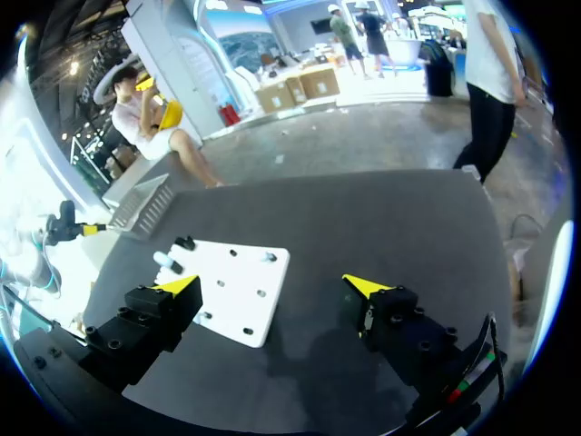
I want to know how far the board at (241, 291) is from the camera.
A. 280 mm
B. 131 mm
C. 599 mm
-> A. 280 mm
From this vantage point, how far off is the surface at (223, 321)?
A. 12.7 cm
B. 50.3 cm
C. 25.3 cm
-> C. 25.3 cm
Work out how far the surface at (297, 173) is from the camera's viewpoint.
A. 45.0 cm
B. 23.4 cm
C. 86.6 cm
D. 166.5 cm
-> D. 166.5 cm
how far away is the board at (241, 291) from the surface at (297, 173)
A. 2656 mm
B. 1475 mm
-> B. 1475 mm
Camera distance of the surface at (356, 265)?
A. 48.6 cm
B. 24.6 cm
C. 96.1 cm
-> B. 24.6 cm
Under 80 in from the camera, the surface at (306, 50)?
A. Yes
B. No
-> B. No
